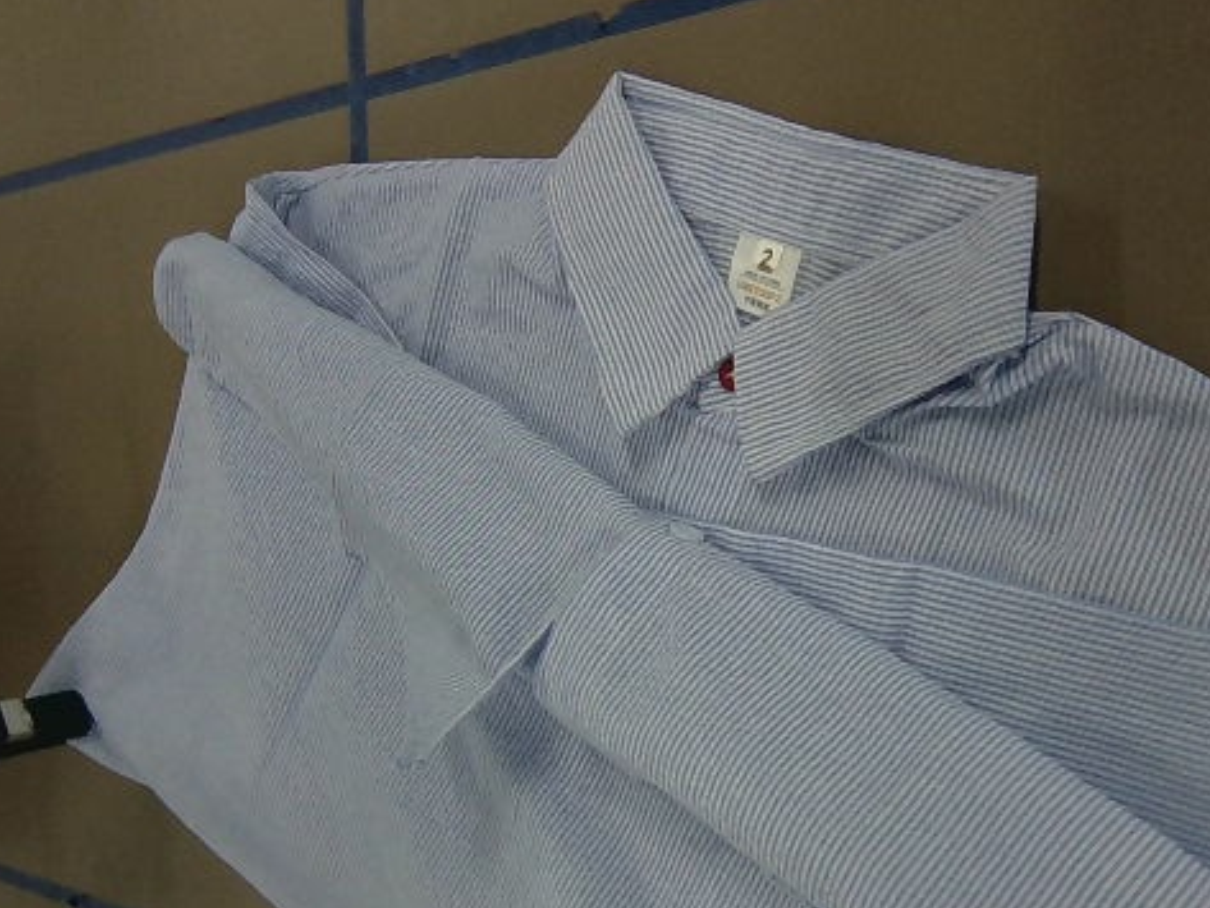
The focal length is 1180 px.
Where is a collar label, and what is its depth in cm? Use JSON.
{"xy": [761, 264], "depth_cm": 38.5}
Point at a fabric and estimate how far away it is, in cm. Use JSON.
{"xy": [904, 768], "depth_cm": 33.7}
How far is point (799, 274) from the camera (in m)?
0.379
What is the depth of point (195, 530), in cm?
54.5
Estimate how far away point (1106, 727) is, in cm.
34.1
